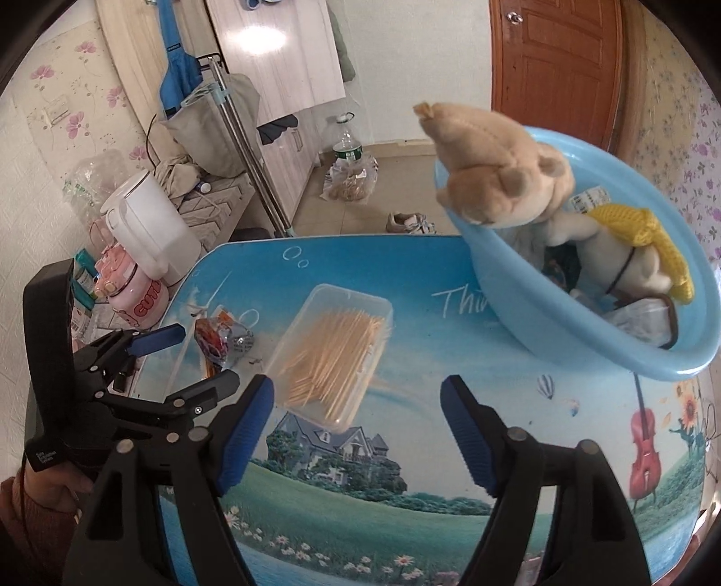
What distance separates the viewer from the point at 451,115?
0.238ft

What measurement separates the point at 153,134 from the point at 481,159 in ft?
3.511

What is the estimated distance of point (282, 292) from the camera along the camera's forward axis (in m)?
0.237

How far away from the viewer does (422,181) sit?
1.211 meters

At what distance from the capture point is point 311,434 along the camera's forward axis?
0.162 meters

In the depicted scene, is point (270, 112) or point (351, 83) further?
point (351, 83)

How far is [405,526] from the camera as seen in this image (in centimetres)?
11.8

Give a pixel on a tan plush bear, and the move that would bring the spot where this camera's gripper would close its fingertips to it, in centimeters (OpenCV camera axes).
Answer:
[496, 171], offset (4.4, -8.0, -5.4)

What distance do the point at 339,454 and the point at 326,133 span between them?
60.48 inches

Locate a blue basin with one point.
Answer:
(536, 329)

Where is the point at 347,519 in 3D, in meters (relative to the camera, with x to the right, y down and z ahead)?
(-0.006, 0.126, 0.126)

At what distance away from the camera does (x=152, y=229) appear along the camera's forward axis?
0.367 m

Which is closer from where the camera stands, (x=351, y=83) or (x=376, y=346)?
(x=376, y=346)

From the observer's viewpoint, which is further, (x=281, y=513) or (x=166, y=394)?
(x=166, y=394)

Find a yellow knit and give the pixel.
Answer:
(645, 239)

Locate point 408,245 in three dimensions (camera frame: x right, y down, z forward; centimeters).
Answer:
(4.6, -5.3, 24.5)

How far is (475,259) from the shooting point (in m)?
0.182

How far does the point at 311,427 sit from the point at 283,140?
40.73 inches

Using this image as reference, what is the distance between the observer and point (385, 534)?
117 mm

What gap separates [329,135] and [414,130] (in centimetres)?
46.4
